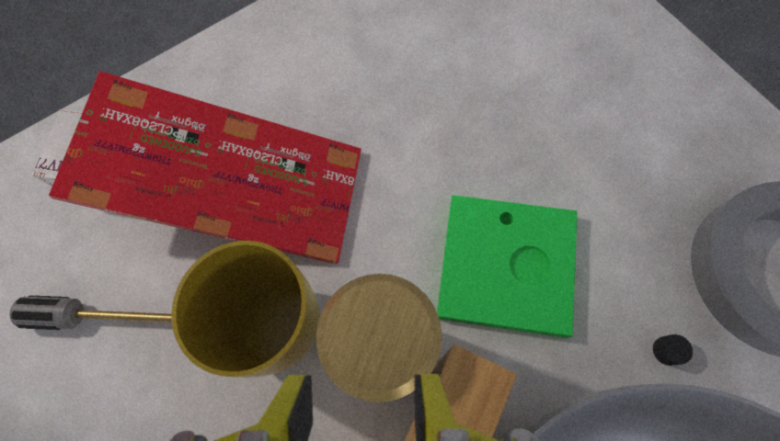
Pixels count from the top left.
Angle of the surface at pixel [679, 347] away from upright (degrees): 90
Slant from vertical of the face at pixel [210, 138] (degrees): 69
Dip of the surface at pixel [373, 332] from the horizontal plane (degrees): 0
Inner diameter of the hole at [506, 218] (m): 0.01
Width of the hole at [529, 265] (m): 0.03
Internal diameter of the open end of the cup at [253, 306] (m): 0.07
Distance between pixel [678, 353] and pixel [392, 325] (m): 0.21
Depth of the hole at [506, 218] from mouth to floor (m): 0.01
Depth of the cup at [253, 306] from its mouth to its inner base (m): 0.08
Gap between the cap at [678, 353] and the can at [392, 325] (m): 0.14
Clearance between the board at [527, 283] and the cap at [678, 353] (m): 0.05
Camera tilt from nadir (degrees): 19
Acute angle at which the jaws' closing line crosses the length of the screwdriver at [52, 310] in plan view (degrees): 3
